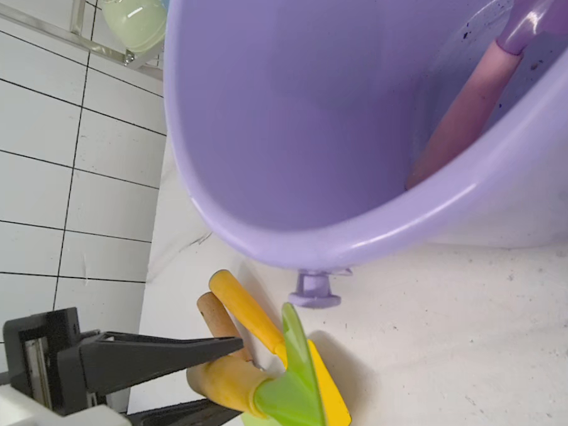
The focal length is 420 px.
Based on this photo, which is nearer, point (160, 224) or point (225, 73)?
point (225, 73)

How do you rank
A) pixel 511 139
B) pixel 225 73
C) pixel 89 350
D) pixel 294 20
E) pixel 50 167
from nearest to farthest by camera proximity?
1. pixel 511 139
2. pixel 89 350
3. pixel 225 73
4. pixel 294 20
5. pixel 50 167

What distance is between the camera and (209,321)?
0.420 meters

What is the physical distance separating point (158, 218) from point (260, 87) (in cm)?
42.5

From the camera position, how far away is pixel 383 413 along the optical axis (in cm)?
28.8

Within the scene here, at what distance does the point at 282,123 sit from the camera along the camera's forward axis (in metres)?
0.237

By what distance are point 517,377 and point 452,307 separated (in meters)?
0.055

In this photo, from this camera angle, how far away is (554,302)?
0.711 feet

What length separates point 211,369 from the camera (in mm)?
218

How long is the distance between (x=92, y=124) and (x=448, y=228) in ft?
2.110

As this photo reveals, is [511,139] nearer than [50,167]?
Yes

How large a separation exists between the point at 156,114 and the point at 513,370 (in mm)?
623

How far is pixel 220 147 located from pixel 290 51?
0.286 feet

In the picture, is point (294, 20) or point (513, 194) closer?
point (513, 194)

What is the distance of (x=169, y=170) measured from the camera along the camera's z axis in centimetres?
62.2

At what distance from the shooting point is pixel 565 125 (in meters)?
0.080

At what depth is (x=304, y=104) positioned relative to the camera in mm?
254

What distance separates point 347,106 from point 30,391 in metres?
0.219

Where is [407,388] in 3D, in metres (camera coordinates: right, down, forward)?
(0.086, 0.114, 0.277)

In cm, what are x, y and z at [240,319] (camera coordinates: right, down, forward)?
(-3.8, 9.3, 39.5)

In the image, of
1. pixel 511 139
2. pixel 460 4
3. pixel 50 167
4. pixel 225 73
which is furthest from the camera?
pixel 50 167

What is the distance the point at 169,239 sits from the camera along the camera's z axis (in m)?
0.591

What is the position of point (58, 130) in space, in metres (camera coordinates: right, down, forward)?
(-0.301, -0.101, 0.624)
